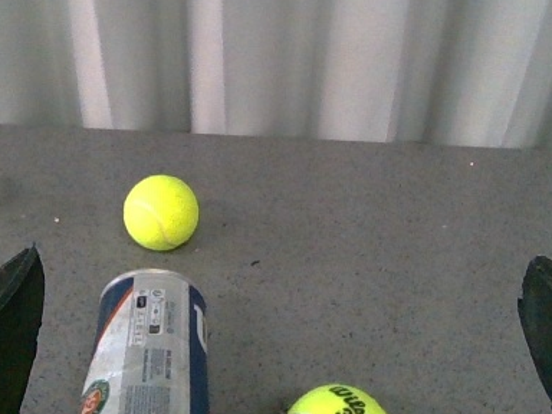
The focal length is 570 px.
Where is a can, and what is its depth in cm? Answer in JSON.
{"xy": [144, 410], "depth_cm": 31.1}
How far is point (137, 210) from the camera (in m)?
0.503
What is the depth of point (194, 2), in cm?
64.4
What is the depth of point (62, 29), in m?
0.684
